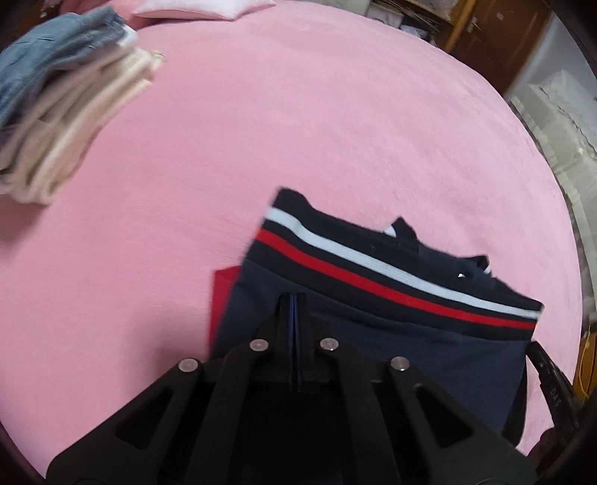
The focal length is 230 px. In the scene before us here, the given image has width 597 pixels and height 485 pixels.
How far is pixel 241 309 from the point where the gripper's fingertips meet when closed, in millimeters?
35

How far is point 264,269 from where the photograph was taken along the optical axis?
0.154 m

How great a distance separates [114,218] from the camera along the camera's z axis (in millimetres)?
154

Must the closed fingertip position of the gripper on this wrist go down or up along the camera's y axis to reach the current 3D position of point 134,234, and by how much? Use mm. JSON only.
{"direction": "up", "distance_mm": 40}

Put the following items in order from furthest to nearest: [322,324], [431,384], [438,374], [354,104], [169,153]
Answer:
1. [354,104]
2. [169,153]
3. [438,374]
4. [322,324]
5. [431,384]

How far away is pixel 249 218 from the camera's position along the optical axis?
17.0 cm

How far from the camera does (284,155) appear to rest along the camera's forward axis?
7.94 inches

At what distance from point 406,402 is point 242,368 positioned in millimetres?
54

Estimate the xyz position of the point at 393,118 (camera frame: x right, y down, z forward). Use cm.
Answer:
(13.6, -16.5, 26.1)

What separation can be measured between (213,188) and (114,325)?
0.136 meters

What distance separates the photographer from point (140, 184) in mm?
170

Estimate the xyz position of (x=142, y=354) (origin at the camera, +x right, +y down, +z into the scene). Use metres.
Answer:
(-0.105, 0.080, 0.120)

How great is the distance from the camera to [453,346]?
0.489ft

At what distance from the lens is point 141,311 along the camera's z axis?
131 mm

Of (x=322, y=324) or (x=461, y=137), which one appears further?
(x=461, y=137)

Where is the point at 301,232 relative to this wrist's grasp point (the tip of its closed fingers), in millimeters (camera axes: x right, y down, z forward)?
(6, -40, 37)

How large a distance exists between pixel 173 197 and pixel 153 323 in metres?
0.101

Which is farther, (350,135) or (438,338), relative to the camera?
(350,135)

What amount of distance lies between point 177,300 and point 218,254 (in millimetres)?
44

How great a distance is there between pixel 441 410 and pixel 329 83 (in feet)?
1.192

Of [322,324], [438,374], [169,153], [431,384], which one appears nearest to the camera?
[431,384]

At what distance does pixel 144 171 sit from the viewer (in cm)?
17.7

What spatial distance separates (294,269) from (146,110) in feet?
0.892

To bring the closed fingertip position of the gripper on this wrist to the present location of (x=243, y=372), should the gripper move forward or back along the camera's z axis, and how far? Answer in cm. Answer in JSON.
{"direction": "back", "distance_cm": 6.6}

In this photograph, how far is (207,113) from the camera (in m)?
0.217

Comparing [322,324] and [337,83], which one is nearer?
[322,324]

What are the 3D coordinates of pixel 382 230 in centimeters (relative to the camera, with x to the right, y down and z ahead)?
(7.5, -0.8, 18.4)
